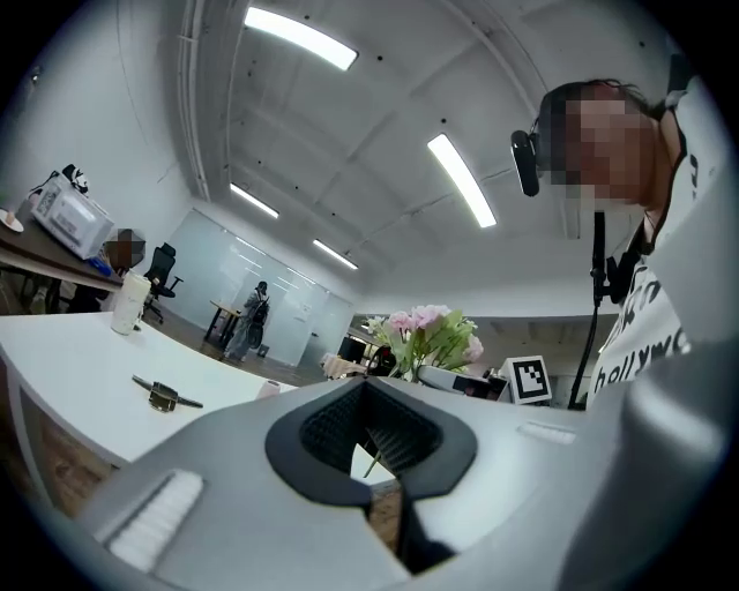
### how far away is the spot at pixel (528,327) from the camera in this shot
~92 inches.

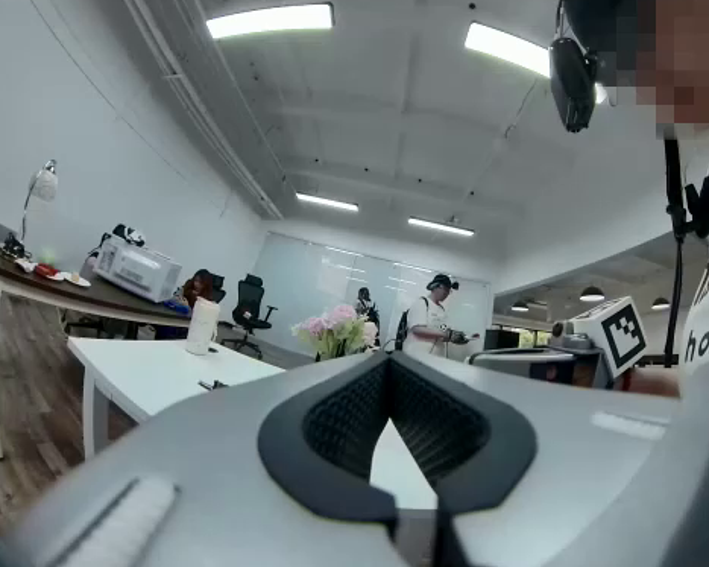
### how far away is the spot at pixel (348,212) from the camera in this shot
~205 inches.

